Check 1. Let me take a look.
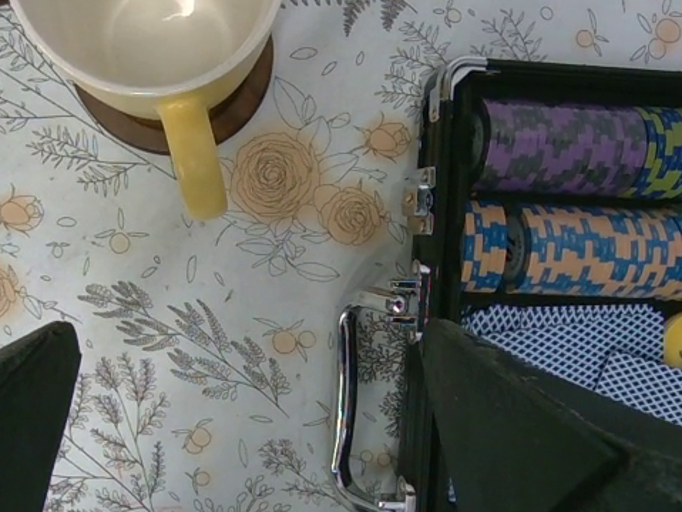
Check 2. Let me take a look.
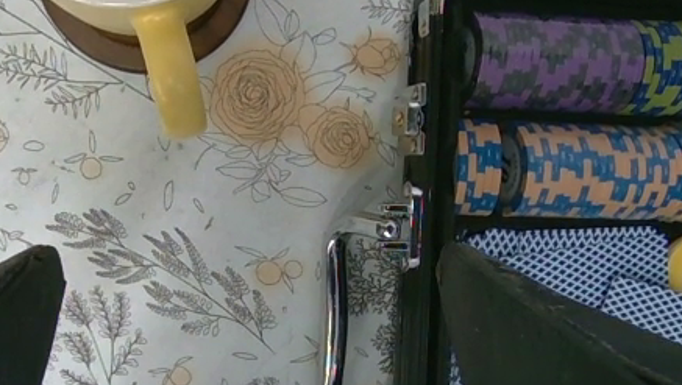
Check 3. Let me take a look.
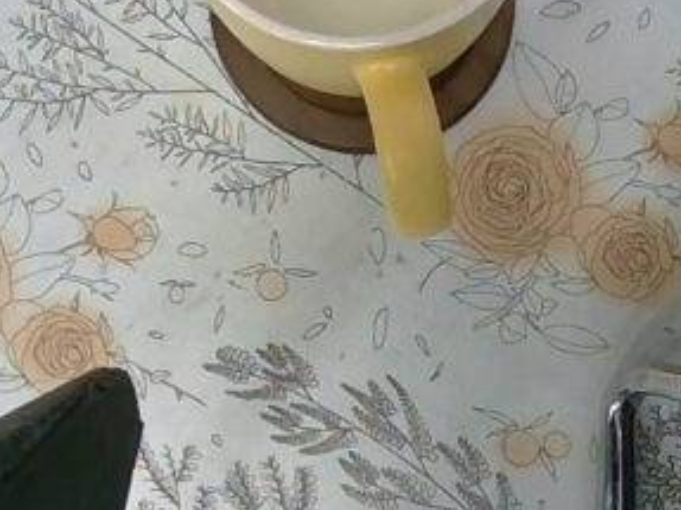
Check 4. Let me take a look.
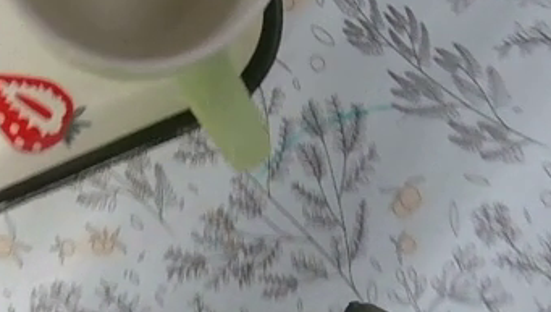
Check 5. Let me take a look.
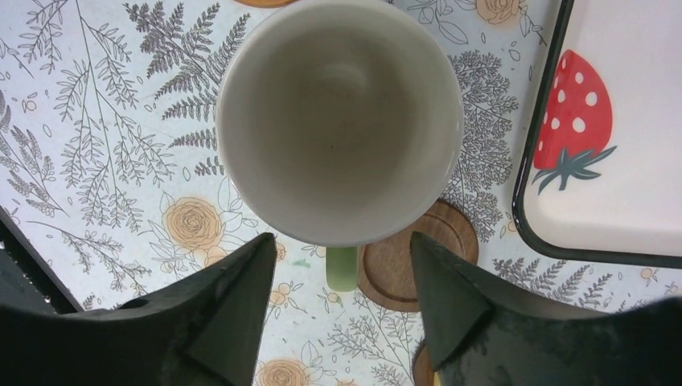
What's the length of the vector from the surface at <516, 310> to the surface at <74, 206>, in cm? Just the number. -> 27.7
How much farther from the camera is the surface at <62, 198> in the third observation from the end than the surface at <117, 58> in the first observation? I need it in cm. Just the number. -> 5.5
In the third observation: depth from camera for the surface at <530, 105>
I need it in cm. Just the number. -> 30.9
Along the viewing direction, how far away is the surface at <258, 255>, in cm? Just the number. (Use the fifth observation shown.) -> 12.2
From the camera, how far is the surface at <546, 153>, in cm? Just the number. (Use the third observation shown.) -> 30.9
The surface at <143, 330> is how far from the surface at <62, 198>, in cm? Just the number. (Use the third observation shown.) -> 4.6
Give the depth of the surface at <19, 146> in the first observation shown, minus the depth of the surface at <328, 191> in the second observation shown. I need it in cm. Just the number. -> -4.4
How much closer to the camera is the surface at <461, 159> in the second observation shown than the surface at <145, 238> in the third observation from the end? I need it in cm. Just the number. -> 4.6
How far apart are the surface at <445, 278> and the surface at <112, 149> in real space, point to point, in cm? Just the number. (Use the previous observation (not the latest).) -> 15.5
